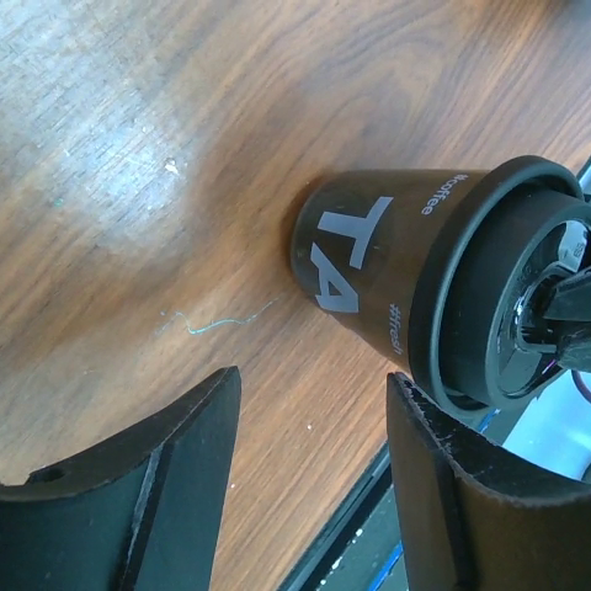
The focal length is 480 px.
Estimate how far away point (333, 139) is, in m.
0.213
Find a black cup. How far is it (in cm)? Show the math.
Location: (383, 239)
Opposite edges: (441, 170), (461, 414)
Apparent size = sqrt((461 - 441)**2 + (414 - 170)**2) = 245 px
True size ~ 8.3 cm
Distance from the camera = focal length * true size / apparent size = 480 * 8.3 / 245 = 16.3 cm
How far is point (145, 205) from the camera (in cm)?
16.8
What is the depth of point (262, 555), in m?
0.267
